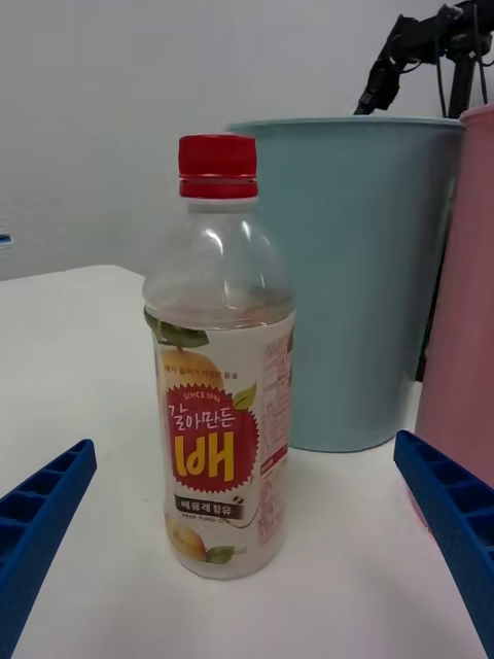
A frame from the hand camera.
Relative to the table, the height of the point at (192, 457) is 7.8 centimeters.
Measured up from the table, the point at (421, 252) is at 14.8 centimeters.
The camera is 20.0 centimeters above the table.
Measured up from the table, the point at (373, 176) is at 19.2 centimeters.
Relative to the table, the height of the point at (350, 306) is 11.6 centimeters.
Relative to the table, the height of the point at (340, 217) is 17.0 centimeters.
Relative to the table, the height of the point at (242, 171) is 19.6 centimeters.
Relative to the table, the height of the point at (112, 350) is 0.0 centimeters.
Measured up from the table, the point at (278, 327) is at 13.7 centimeters.
